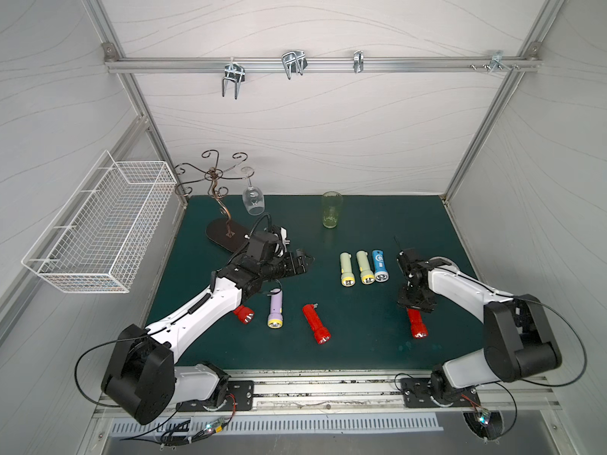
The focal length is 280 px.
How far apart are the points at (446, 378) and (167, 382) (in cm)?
60.1
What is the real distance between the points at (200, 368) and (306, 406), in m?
0.31
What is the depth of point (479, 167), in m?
1.07
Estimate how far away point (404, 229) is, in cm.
114.3
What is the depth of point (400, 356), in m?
0.83
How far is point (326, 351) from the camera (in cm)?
83.3
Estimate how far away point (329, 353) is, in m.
0.83
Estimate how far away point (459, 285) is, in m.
0.57
